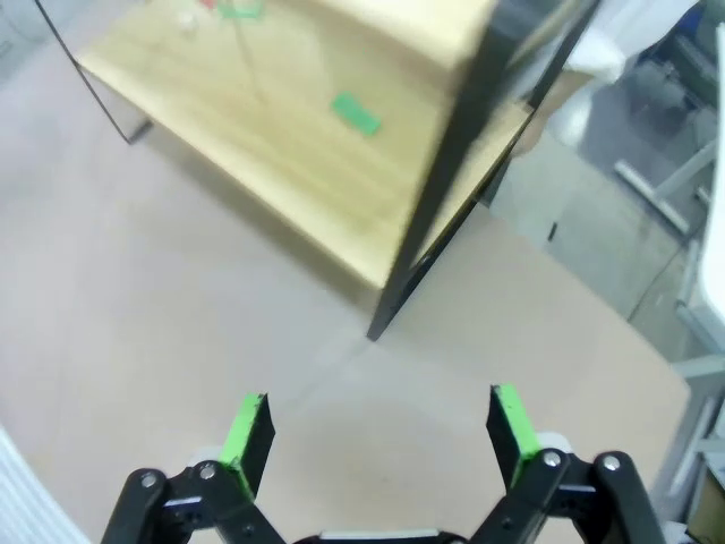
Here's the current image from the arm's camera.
Question: depth from camera for the point at [186, 36]
No need to be exact. Say it as you would aloud.
Answer: Twelve inches.

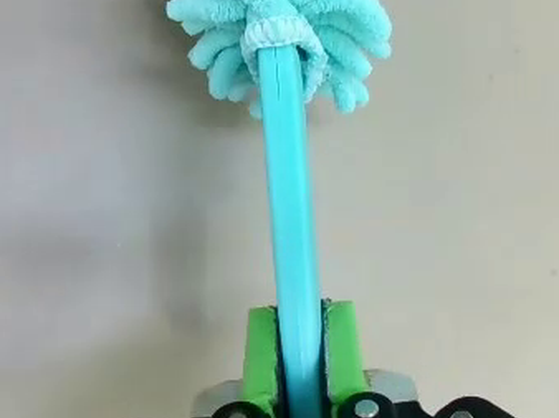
Question: depth from camera for the point at [189, 86]
No need to be exact. Say it as you would aloud.
Answer: Nine inches.

